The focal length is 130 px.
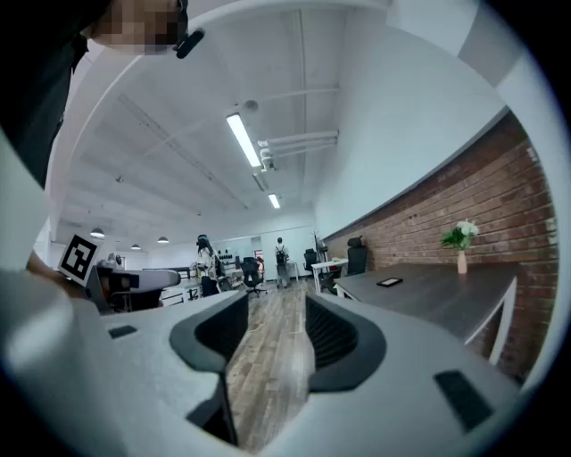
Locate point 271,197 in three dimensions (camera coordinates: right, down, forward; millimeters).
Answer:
(-216, -960, 4234)

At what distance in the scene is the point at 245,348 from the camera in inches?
51.16

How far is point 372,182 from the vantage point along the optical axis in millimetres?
1352

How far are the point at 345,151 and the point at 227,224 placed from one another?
4.881 meters

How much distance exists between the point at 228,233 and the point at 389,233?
5183 mm

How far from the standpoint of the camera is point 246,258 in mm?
3759

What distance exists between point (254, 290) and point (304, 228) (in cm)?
302.8

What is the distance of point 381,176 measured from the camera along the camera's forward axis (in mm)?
1165

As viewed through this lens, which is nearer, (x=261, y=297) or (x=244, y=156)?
(x=244, y=156)

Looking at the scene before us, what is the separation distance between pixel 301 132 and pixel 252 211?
386.2cm

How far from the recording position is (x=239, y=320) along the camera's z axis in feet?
0.278

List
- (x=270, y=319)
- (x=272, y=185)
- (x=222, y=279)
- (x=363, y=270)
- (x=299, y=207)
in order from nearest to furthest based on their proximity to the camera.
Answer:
1. (x=363, y=270)
2. (x=270, y=319)
3. (x=222, y=279)
4. (x=272, y=185)
5. (x=299, y=207)

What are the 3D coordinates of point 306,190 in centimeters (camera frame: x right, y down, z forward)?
(98.2, -130.4, 456.9)

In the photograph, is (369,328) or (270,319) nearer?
(369,328)

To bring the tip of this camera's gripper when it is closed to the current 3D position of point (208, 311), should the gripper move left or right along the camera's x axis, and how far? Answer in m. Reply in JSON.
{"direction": "left", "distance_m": 0.032}

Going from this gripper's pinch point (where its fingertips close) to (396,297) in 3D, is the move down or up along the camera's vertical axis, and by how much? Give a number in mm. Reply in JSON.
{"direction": "down", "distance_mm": 317}

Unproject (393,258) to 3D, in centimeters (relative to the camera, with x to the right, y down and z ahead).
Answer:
(139.3, 37.3, 132.8)

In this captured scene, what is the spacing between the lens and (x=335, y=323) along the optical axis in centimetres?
6.0

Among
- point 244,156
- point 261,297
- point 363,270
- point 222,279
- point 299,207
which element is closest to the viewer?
point 363,270

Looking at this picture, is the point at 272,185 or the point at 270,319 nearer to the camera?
the point at 270,319

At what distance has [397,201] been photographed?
1.145m

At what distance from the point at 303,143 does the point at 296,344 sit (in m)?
2.920

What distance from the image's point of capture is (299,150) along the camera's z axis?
2181 mm

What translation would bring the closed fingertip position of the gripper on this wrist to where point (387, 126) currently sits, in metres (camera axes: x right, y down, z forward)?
(0.989, -0.966, 0.732)

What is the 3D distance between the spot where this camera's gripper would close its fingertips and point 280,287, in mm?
4617

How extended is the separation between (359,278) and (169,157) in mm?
4043

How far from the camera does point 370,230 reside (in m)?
1.808
